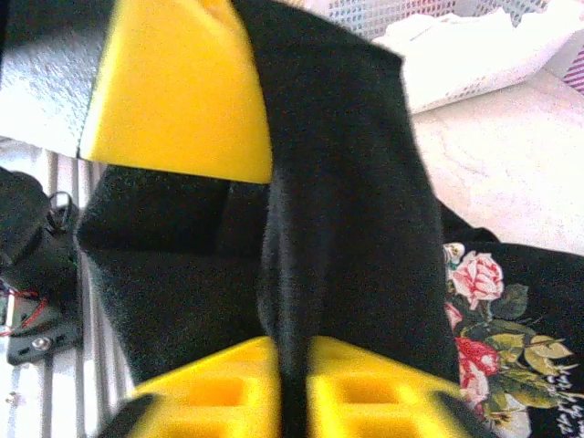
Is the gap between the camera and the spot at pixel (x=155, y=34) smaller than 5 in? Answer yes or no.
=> Yes
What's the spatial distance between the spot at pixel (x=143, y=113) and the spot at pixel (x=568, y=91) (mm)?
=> approx 691 mm
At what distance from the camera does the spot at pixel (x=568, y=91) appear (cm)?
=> Looks like 55 cm.
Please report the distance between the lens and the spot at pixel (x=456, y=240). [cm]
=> About 37 cm from the camera.
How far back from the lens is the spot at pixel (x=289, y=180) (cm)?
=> 7 cm from the camera.
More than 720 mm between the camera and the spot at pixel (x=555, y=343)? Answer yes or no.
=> No
